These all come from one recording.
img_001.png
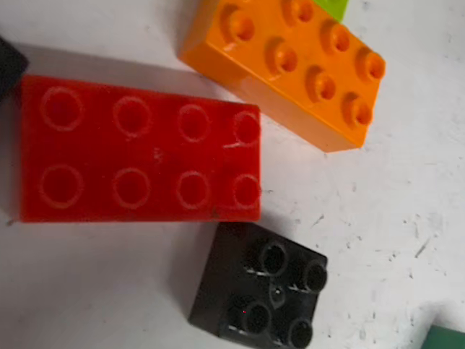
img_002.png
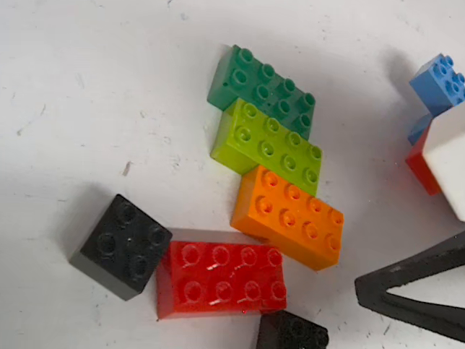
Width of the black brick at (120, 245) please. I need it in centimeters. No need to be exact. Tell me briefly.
The breadth of the black brick at (120, 245) is about 3 centimetres.
